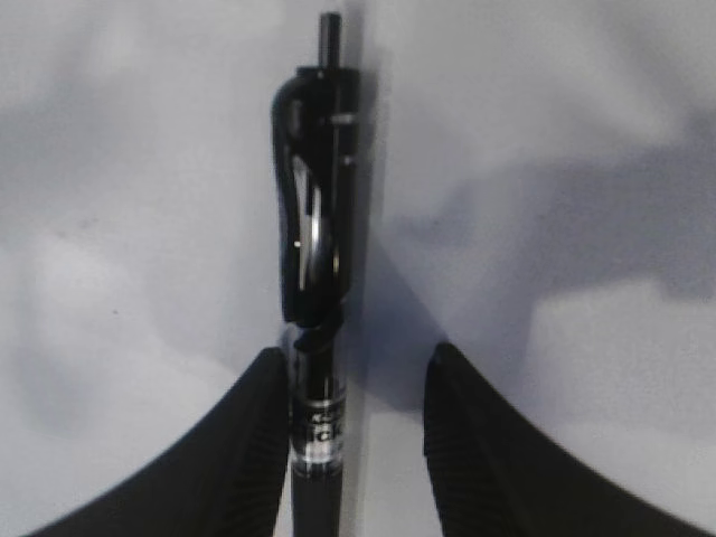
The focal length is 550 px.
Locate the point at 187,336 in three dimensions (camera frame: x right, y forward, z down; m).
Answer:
(-0.039, 0.126, 0.020)

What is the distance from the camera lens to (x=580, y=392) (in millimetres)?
118

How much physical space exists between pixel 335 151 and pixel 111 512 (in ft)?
0.213

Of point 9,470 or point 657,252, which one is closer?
point 657,252

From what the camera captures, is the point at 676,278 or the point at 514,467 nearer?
the point at 514,467

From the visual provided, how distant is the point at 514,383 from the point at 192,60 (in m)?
0.094

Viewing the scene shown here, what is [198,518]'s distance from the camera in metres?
0.062

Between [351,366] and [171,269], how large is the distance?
0.045 metres

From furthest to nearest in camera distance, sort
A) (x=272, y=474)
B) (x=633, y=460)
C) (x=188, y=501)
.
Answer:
(x=633, y=460) > (x=272, y=474) > (x=188, y=501)

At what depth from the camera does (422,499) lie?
0.132 meters

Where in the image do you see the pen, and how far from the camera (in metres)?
(318, 281), 0.103 metres

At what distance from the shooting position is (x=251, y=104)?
108 millimetres

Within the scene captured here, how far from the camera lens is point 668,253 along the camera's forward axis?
4.23 inches

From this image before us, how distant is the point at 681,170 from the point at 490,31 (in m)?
0.044

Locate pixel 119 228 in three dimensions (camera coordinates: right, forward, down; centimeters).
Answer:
(-5.2, 12.0, -0.4)

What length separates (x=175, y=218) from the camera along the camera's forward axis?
117 mm

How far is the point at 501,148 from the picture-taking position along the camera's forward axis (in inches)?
4.13

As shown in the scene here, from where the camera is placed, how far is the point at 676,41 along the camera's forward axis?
9.6 centimetres
